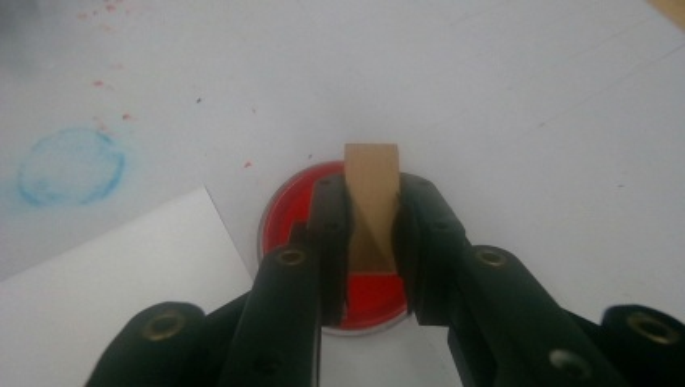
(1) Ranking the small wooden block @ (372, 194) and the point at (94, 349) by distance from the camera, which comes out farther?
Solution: The point at (94, 349).
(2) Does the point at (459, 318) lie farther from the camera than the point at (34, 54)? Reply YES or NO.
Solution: NO.
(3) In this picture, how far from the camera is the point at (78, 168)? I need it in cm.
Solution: 17.4 centimeters.
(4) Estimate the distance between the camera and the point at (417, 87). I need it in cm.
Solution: 21.1 centimeters.
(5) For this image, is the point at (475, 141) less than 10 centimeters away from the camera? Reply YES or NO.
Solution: NO.
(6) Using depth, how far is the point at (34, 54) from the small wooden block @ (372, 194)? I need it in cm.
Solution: 22.5 centimeters.
